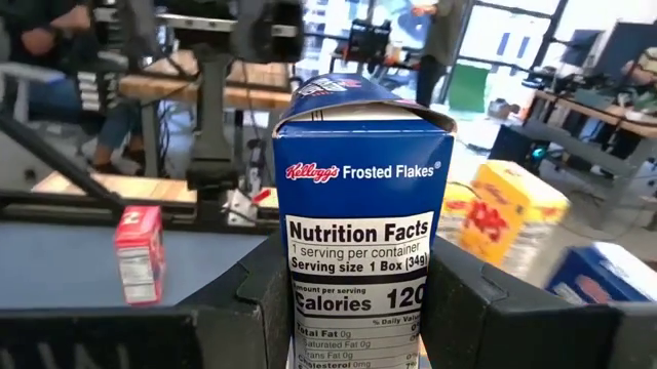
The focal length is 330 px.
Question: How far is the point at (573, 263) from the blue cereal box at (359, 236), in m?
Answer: Roughly 0.199 metres

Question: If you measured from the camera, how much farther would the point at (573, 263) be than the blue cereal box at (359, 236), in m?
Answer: Roughly 0.129 metres

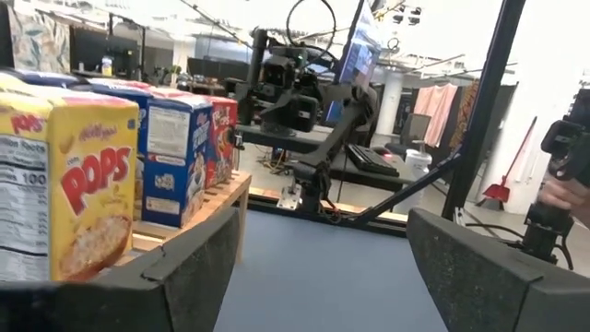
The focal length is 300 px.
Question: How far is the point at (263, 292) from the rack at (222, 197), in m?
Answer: Roughly 0.184 metres

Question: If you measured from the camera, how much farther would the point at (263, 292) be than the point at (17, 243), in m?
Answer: Roughly 0.309 metres

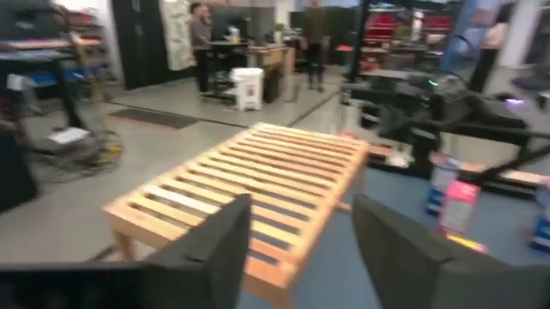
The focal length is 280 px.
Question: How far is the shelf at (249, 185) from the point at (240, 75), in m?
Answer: Roughly 3.967 metres

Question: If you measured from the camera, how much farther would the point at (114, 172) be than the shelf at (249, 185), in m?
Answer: Roughly 2.215 metres

